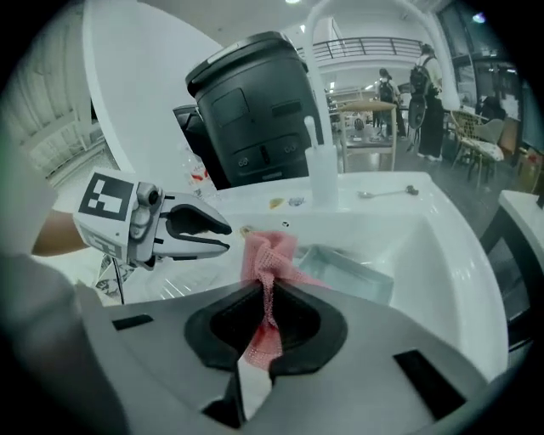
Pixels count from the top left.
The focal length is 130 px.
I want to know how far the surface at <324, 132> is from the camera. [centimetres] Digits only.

19.2

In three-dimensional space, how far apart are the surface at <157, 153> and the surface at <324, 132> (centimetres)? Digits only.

54.3

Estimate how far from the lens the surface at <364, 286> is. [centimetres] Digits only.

22.7

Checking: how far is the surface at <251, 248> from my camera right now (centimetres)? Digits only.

11.4

